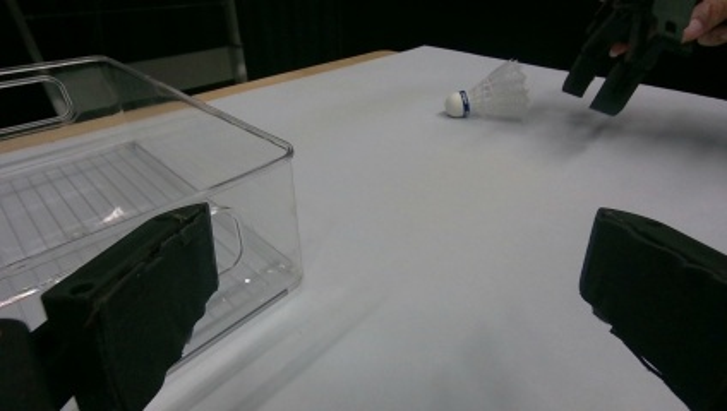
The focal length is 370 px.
Please compute the straight-line distance between the point at 258,307 and the shuttlecock seen at 487,95. Round it.

About 13 inches

What distance is the point at 54,214 from the camera at? Round it.

About 10 inches

Would you say the point at 78,108 or the shuttlecock seen at 487,95 is farther from the camera?

The shuttlecock seen at 487,95

Which is the closer of the two, the point at 436,96 or the point at 564,322?

The point at 564,322

